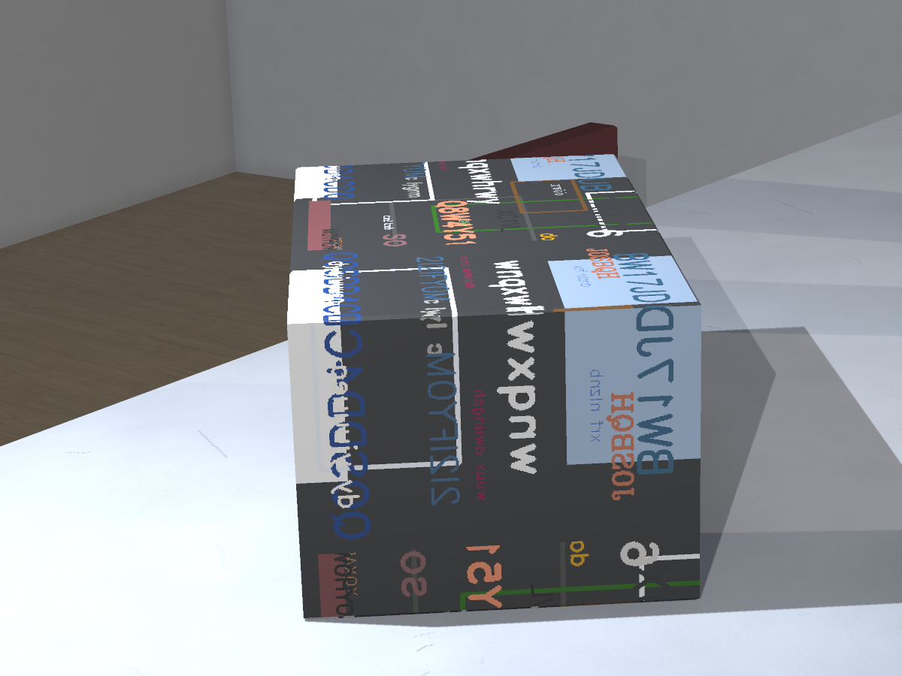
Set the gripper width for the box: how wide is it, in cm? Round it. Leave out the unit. 9
